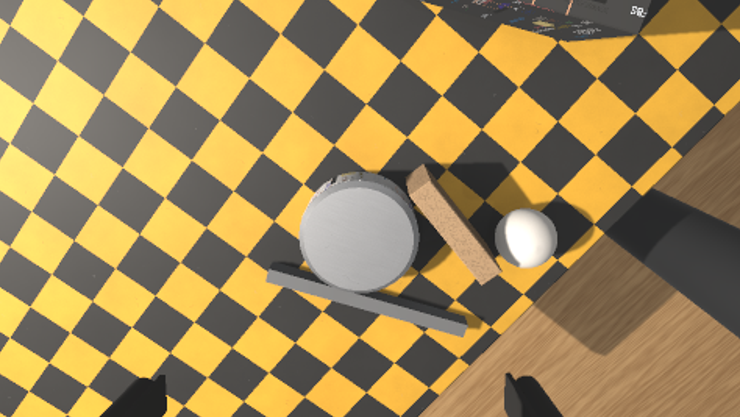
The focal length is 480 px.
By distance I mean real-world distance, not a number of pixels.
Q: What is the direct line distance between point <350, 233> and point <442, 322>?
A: 4.3 in
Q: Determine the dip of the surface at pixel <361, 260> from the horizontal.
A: 0°
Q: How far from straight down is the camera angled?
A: 17°
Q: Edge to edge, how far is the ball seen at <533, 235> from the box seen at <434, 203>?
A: 0.2 in
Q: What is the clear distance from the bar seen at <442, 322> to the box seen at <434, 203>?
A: 2.0 in
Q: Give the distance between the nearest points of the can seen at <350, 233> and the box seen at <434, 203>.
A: 0.3 in
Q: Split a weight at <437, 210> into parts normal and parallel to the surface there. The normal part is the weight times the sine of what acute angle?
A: 89°
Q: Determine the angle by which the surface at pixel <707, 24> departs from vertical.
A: 90°
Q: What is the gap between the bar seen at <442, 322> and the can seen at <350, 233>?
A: 0.3 in
